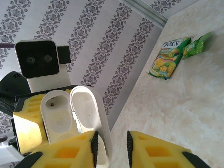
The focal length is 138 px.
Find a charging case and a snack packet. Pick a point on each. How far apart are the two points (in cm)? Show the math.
Charging case: at (84, 108), depth ≈ 10.1 cm
Snack packet: at (168, 58), depth ≈ 45.5 cm
Gap across the image ≈ 23.3 cm
Depth gap = 45.5 − 10.1 = 35.4 cm
Distance = √(gap across the image² + depth gap²) = √(23.3² + 35.4²) = 42.4 cm
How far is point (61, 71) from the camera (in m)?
0.177
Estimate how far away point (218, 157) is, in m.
0.221
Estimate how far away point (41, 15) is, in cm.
60.0
